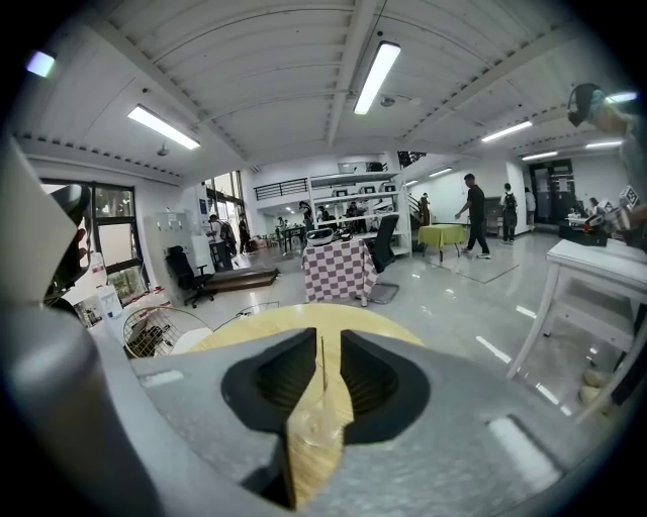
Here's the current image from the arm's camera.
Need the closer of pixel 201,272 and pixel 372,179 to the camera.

Pixel 201,272

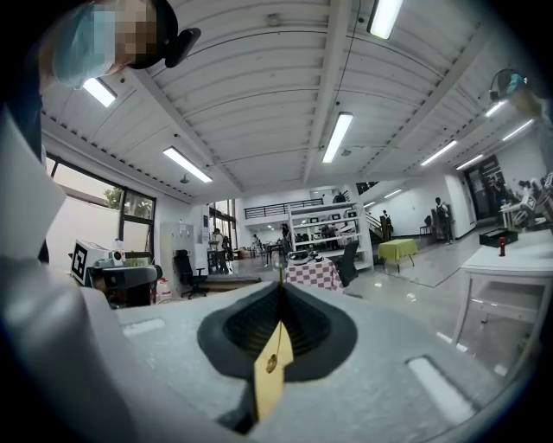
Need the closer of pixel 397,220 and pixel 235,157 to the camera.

Pixel 235,157

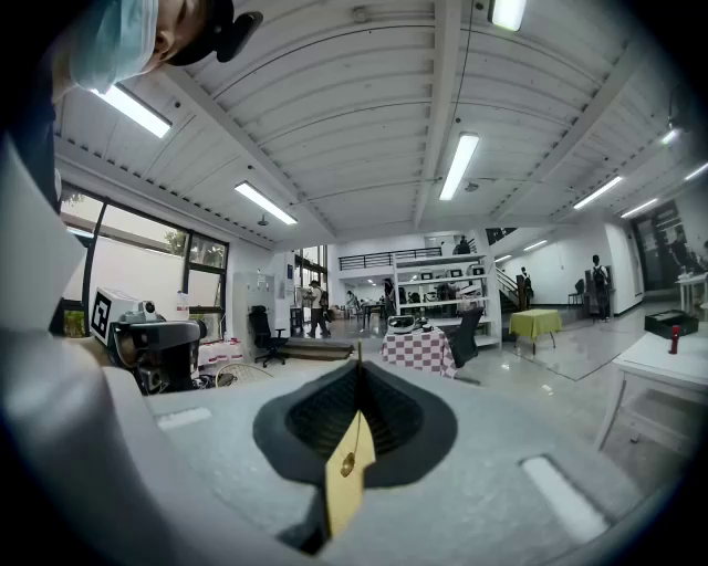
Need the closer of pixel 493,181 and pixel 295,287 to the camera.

Pixel 493,181

